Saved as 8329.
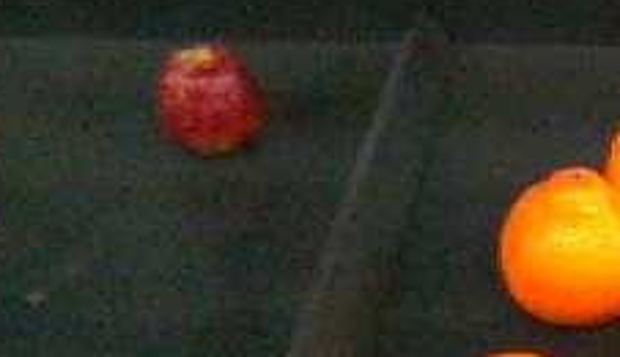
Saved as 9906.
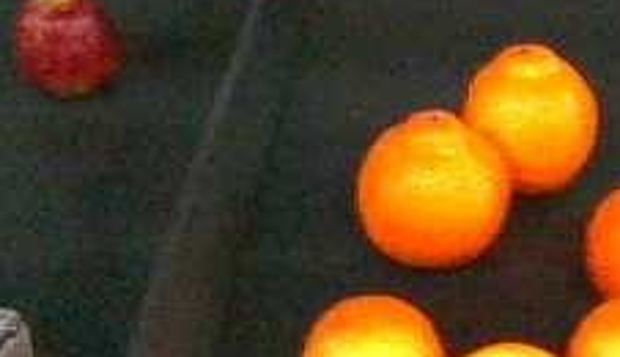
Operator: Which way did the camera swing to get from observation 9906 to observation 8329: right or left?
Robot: left
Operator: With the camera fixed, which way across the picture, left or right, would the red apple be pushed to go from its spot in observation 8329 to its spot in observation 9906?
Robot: left
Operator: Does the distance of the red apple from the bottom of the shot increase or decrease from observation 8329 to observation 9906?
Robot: increase
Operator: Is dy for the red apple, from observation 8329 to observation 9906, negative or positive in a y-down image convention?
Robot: negative
